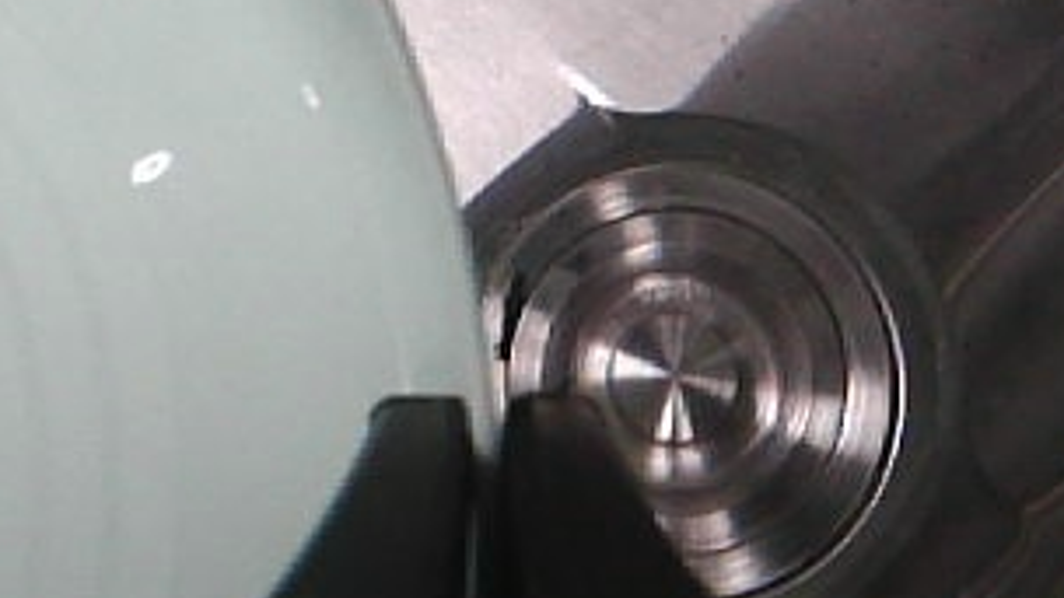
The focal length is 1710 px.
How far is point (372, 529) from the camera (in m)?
0.094
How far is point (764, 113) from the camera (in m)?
0.437
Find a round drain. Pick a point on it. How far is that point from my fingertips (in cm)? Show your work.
Where the fingertips would meet: at (496, 515), depth ≈ 12.0 cm
Round drain: at (708, 295), depth ≈ 42.3 cm
Forward = object depth - fingertip depth = 42.3 - 12.0 = 30.3 cm
Right of the fingertips ≈ 5.3 cm
Down from the fingertips ≈ 2.1 cm
Distance = √(forward² + right² + down²) = √(30.3² + 5.3² + 2.1²) = 30.8 cm
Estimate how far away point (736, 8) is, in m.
0.448
